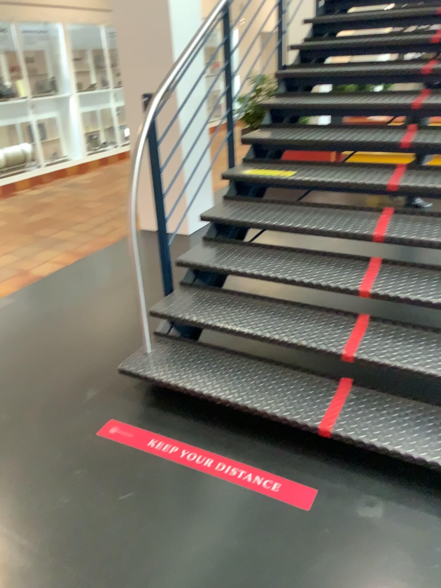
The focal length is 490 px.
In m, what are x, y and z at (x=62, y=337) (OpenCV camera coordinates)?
(-0.94, 0.30, 2.92)

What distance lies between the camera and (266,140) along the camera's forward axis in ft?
10.2

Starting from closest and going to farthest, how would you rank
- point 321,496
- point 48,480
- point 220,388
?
point 321,496
point 48,480
point 220,388

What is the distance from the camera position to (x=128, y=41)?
4.25 metres

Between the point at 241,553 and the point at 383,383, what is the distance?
943 millimetres

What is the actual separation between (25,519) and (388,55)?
345 centimetres

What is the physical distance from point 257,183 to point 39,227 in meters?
2.73

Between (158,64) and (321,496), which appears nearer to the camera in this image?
(321,496)

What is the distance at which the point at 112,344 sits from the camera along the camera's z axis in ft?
9.32

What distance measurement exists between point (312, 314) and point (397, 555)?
1.10 m

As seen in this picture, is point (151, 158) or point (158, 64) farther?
point (158, 64)

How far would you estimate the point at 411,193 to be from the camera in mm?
2621

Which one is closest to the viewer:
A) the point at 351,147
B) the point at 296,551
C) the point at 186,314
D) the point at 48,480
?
the point at 296,551

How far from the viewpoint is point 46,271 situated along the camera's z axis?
3.85 metres

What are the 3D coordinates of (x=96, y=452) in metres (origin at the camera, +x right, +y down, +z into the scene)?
(-0.52, 0.69, 2.04)

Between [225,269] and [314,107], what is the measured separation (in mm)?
1373

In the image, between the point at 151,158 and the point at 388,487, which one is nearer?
the point at 388,487

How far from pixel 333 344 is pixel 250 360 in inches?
17.2

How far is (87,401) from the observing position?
2.35m

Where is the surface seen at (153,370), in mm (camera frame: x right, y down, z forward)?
(-315, 395, 2336)

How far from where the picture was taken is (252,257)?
258 centimetres

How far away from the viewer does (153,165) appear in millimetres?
2215

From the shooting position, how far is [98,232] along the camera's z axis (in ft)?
15.4
